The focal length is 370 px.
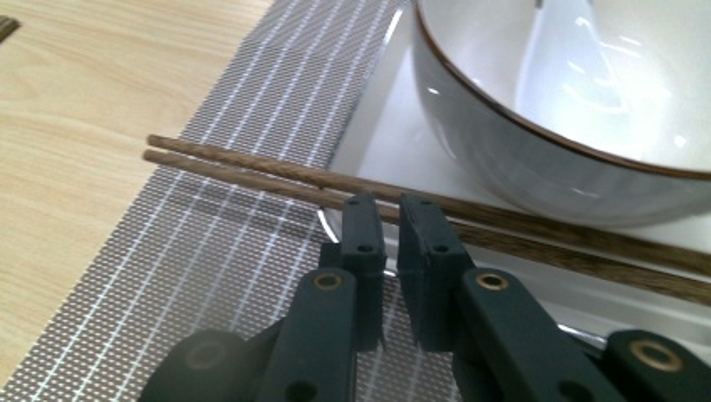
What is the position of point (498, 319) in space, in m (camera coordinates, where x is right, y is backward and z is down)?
(0.024, -0.060, 0.020)

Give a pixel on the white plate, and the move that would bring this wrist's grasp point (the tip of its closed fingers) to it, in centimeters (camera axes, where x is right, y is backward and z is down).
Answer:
[378,151], offset (0.1, -4.4, -2.8)

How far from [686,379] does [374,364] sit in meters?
0.084

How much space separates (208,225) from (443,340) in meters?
0.104

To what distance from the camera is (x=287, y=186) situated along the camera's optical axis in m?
0.148

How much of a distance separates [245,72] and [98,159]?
7.9cm

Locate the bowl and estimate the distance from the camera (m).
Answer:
(569,108), 0.128 m

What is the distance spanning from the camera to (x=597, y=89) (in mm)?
128

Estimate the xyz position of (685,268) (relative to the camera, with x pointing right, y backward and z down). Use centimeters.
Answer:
(11.3, -12.3, 2.3)

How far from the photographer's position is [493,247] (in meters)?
0.116

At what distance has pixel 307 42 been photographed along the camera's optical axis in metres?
0.193

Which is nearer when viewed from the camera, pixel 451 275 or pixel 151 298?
pixel 451 275

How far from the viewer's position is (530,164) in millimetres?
86

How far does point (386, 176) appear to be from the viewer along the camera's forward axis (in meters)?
0.150

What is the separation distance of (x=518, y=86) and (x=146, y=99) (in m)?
0.169

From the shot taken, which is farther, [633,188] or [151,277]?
[151,277]

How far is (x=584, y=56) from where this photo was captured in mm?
128

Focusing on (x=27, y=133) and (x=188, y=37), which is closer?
(x=27, y=133)

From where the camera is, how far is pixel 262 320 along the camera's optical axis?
0.126 metres
